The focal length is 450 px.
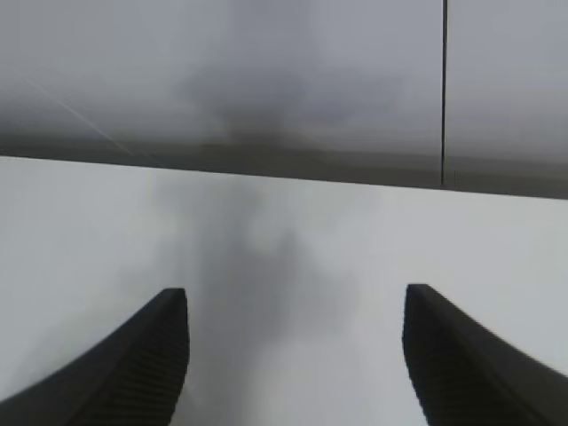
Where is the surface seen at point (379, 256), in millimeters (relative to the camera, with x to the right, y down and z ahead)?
(74, 43, 365)

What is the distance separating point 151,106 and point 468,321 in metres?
0.452

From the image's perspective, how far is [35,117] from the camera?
553 mm

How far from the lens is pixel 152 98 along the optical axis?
1.557 ft

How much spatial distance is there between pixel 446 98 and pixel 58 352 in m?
0.399

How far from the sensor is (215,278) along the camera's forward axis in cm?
38.9

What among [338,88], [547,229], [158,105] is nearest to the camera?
[547,229]

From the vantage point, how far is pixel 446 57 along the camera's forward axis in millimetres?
354

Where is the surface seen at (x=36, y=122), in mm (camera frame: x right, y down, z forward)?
(-305, -99, 561)

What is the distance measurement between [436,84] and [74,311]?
14.52 inches

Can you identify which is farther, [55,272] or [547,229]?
[55,272]

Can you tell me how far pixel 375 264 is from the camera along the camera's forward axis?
0.363 meters

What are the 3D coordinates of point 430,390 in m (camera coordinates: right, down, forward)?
(0.032, 0.042, 0.103)

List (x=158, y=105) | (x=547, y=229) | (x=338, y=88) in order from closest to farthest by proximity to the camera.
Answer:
(x=547, y=229) → (x=338, y=88) → (x=158, y=105)

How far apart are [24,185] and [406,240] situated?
39.5 cm

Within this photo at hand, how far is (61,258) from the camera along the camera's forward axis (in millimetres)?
433

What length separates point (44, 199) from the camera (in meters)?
0.471

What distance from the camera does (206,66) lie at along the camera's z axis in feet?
1.343

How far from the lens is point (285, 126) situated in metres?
0.480

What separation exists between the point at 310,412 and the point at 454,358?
0.266 metres

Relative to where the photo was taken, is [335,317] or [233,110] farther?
[233,110]

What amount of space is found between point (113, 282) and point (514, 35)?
1.240 feet
